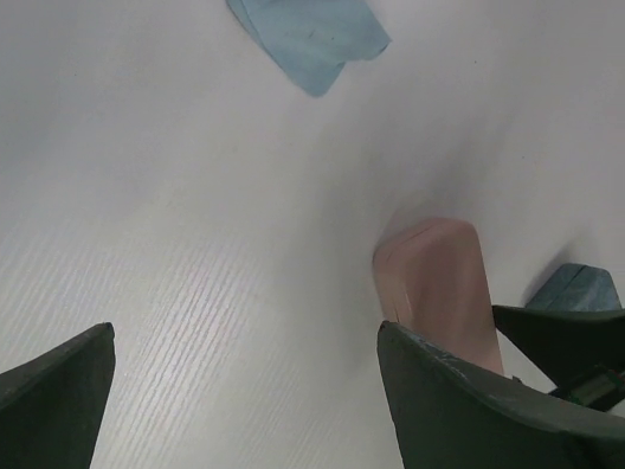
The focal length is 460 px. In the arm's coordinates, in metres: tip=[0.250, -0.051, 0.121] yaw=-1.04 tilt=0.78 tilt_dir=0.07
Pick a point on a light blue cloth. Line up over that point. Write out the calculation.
Light blue cloth: pixel (311, 31)
Going straight down, the gripper lands at: (163, 273)
Error right in the picture ~ 0.082 m
Error up in the picture ~ 0.127 m
Picture right, in the arm's axes = (cos(yaw), sin(yaw)) = (cos(-1.04), sin(-1.04)) = (0.506, -0.862)
Picture up, in the arm's axes = (-sin(yaw), cos(yaw)) = (0.862, 0.506)
Move = error right * picture right + error up * picture up = 0.082 * (0.506, -0.862) + 0.127 * (0.862, 0.506) = (0.151, -0.006) m
New position = tip + move = (0.250, -0.051) + (0.151, -0.006) = (0.401, -0.057) m
Length of the move = sqrt(0.151**2 + (-0.006)**2) = 0.151 m
Lined up to begin with (within 0.02 m)? 0.151 >= 0.02, so no
